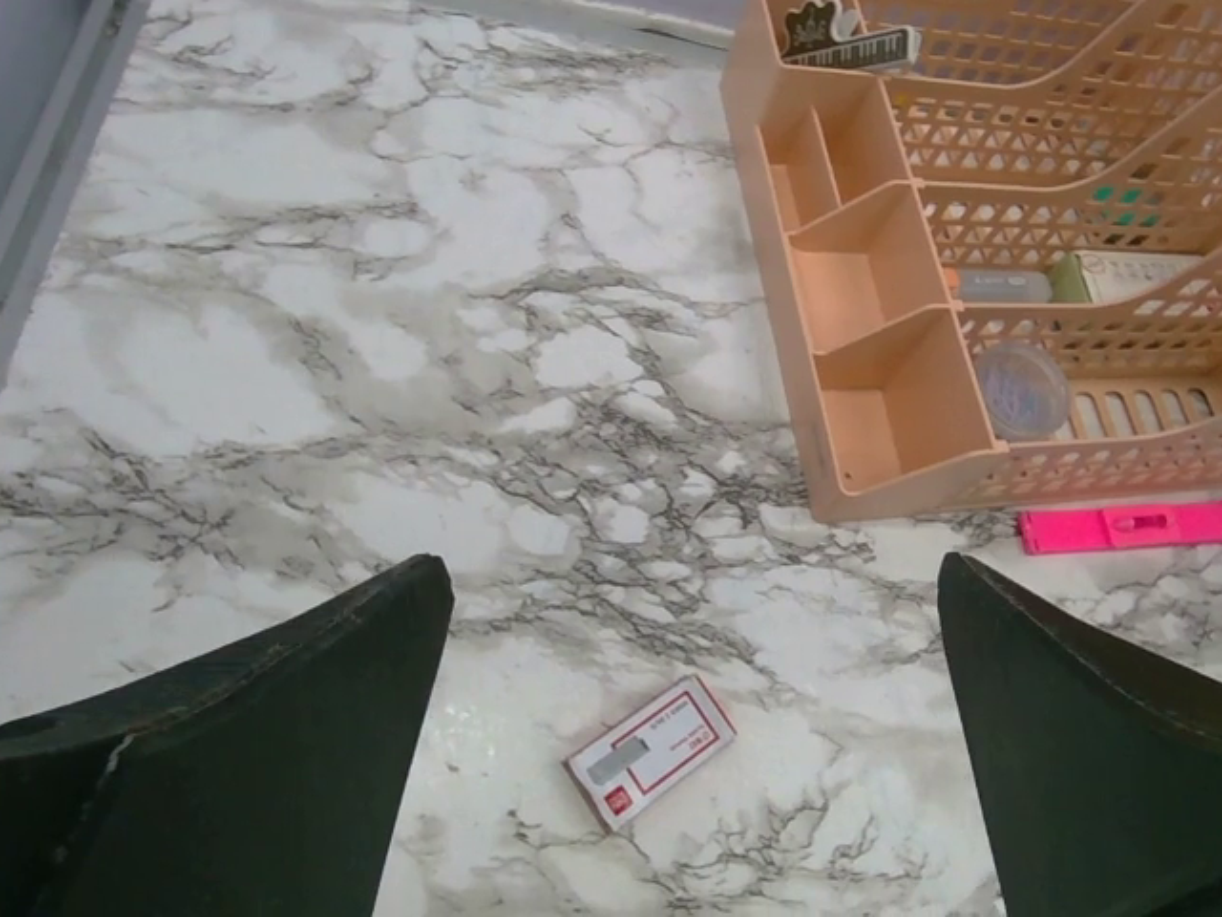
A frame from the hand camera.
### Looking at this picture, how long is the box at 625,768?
I'd guess 7.0 centimeters.

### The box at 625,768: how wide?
3.5 centimeters

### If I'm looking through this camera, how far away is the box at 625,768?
It's 36.5 centimeters away.

